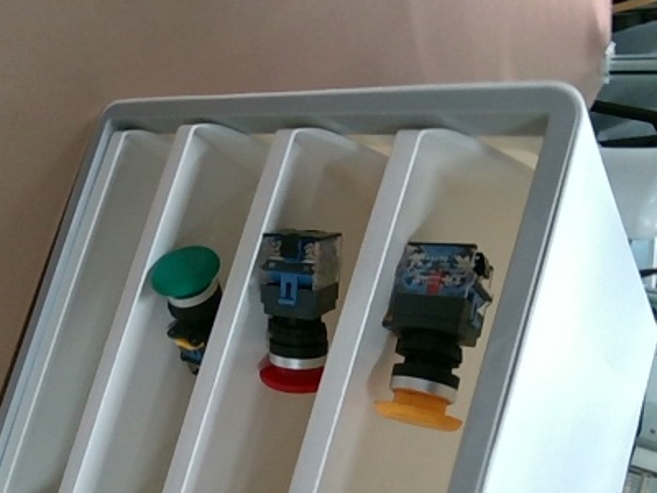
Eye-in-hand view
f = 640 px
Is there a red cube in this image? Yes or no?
No.
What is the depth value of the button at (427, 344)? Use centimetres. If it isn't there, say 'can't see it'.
Somewhere near 27.2 cm.
